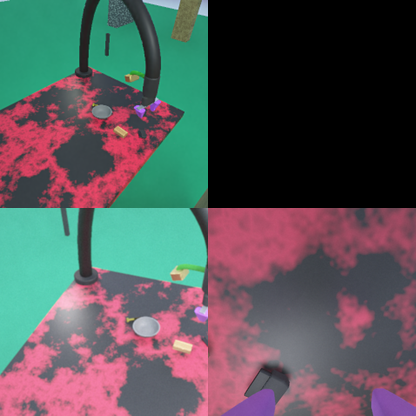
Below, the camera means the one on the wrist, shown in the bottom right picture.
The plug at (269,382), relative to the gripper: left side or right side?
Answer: Left, no doubt.
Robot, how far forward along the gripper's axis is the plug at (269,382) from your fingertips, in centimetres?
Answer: 4.6 centimetres from the fingertips.
